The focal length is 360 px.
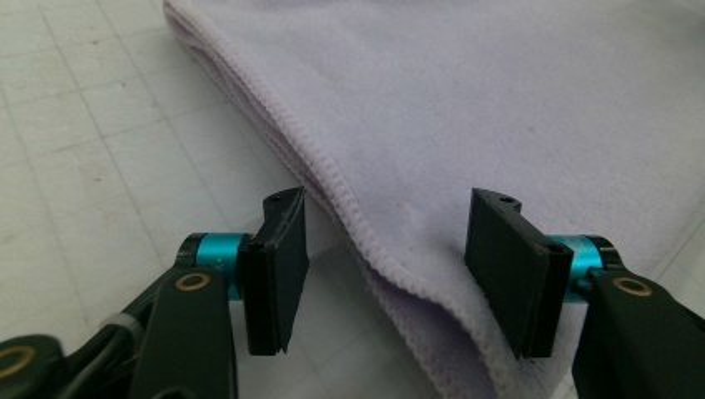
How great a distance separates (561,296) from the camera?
0.068 m

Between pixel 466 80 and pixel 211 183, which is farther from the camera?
pixel 466 80

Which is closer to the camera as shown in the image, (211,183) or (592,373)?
(592,373)

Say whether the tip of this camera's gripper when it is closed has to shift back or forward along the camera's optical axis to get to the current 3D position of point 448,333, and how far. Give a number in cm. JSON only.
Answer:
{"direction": "back", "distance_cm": 2.8}

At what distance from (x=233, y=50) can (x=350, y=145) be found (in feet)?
0.153

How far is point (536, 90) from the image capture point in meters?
0.182

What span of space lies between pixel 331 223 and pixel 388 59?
0.319ft

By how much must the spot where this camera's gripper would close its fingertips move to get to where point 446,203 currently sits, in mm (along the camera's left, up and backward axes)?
(-20, 6, -2)

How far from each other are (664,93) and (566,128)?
9.2 centimetres

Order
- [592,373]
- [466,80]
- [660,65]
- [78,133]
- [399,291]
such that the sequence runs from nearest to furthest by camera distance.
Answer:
1. [592,373]
2. [399,291]
3. [78,133]
4. [466,80]
5. [660,65]

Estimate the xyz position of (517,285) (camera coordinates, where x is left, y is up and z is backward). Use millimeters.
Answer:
(-34, -18, -74)

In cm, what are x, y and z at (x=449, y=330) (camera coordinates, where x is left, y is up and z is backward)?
(-2.3, -3.1, -8.6)

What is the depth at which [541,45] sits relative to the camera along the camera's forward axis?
204mm

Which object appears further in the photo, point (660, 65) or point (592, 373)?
point (660, 65)

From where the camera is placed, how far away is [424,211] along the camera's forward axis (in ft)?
0.362

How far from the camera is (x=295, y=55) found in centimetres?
14.0

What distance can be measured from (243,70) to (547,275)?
0.317 ft

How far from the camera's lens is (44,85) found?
0.122 meters

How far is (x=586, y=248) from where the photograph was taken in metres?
0.077

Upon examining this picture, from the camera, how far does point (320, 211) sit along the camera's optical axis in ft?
0.332

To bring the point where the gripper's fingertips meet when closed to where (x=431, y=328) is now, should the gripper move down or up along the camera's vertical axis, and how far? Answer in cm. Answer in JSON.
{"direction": "down", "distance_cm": 2.3}

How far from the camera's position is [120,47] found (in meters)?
0.139

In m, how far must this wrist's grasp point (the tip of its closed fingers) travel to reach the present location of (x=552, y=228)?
0.060

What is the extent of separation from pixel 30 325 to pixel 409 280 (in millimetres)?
91

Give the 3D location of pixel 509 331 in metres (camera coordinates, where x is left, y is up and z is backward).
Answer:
(-0.033, -0.028, -0.076)

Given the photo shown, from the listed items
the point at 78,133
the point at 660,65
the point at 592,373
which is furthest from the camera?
the point at 660,65

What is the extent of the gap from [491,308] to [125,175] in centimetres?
11.1
